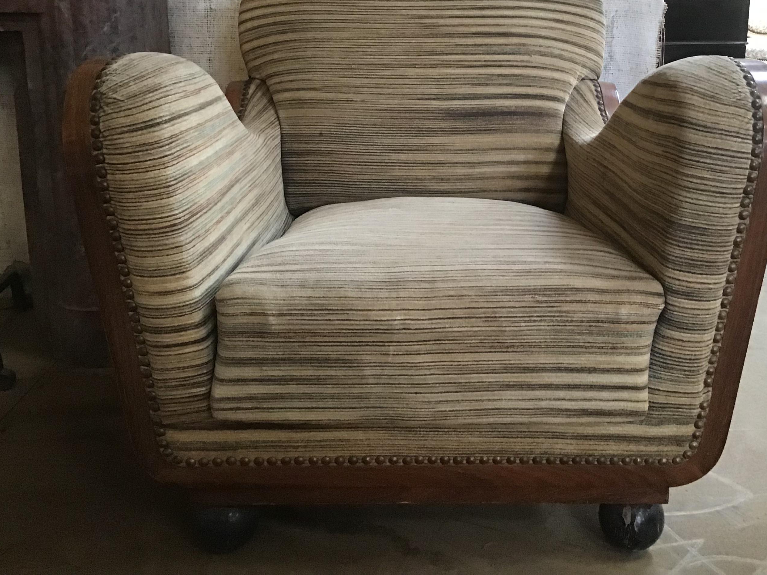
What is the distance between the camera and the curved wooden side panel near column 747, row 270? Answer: 115.1 cm
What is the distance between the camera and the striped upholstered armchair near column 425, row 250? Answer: 123.7 cm
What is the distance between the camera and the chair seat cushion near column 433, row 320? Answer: 115.0 cm
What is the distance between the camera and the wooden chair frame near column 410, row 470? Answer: 121.1 cm
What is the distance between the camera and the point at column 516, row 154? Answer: 158.3 cm
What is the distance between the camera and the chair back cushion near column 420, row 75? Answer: 159.4 cm
